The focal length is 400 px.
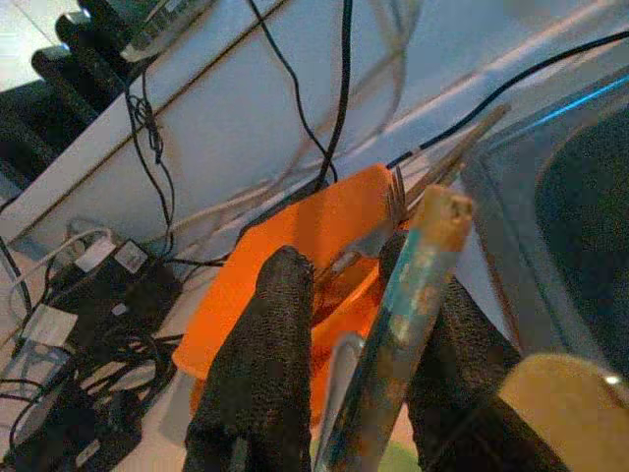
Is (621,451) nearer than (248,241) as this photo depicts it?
Yes

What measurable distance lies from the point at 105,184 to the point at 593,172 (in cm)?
54.8

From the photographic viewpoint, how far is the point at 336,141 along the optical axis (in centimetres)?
37.6

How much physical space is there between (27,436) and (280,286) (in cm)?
36.7

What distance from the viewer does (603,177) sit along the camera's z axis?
0.981 feet

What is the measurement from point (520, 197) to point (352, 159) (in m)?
0.206

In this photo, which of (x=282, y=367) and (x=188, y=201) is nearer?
(x=282, y=367)

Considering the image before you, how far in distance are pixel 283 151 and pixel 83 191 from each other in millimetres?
300

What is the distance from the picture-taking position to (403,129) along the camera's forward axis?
0.419 meters

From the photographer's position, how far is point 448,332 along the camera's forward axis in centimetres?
6.5

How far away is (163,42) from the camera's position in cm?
36.6

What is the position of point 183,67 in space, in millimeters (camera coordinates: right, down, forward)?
(-135, -173, 398)

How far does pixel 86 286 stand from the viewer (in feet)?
1.586

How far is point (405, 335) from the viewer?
6.6cm

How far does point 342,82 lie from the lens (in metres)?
0.330

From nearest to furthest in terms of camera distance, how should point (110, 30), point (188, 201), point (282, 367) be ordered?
point (282, 367) → point (110, 30) → point (188, 201)

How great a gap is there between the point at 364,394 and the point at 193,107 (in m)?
0.441

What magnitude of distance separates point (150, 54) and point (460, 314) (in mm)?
399

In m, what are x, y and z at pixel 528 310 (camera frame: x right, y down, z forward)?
(0.115, 0.039, 0.211)

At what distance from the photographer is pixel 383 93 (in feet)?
1.332

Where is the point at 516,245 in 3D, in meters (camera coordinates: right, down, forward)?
(0.129, 0.005, 0.250)

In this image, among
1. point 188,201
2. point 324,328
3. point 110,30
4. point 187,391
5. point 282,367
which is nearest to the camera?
point 282,367
